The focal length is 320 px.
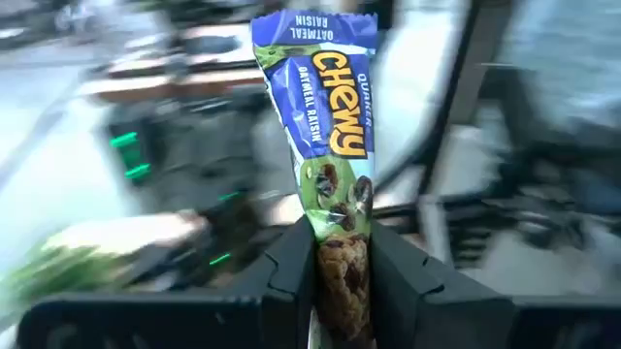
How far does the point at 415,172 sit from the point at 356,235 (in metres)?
0.570

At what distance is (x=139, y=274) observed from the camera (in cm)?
43.1

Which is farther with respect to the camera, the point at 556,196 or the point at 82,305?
the point at 556,196

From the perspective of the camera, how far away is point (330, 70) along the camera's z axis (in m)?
0.091

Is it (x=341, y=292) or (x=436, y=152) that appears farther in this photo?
(x=436, y=152)

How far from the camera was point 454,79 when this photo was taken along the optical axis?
1.620 feet

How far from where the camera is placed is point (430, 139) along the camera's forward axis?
56.8 cm

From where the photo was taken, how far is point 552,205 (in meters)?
0.567

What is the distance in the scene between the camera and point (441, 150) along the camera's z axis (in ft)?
1.899

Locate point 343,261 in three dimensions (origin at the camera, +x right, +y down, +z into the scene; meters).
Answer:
(0.008, 0.022, 0.082)

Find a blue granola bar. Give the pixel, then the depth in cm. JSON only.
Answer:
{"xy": [325, 126], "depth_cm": 8.8}

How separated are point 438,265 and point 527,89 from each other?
2.664 ft

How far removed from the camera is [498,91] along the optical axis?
741 millimetres

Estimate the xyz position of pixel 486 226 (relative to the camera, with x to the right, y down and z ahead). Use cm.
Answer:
(39.8, 11.2, 71.7)

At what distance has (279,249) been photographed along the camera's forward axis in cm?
7.7

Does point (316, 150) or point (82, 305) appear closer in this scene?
point (82, 305)

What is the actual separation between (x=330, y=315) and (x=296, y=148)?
1.81 inches

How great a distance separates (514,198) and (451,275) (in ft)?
2.255
